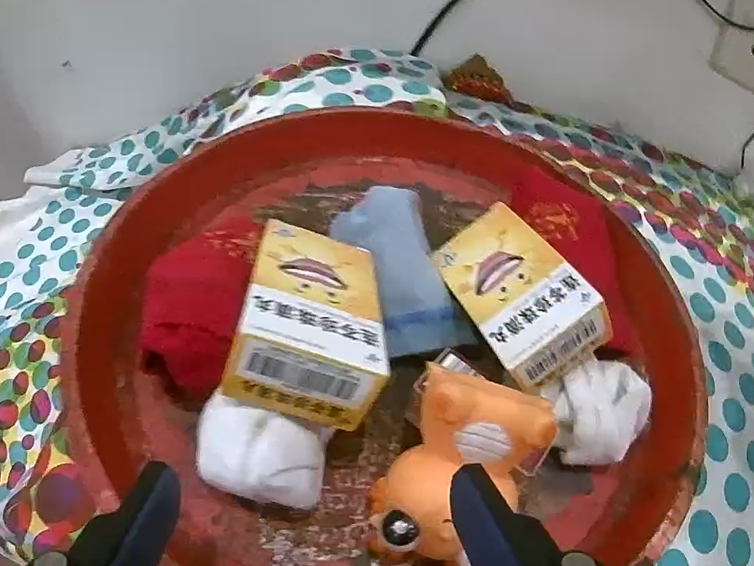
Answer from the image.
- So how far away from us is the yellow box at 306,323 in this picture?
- 6in
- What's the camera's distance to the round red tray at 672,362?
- 8in
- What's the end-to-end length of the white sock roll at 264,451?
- 2in
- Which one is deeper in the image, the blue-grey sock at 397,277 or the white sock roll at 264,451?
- the blue-grey sock
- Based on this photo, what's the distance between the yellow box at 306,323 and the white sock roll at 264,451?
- 2in
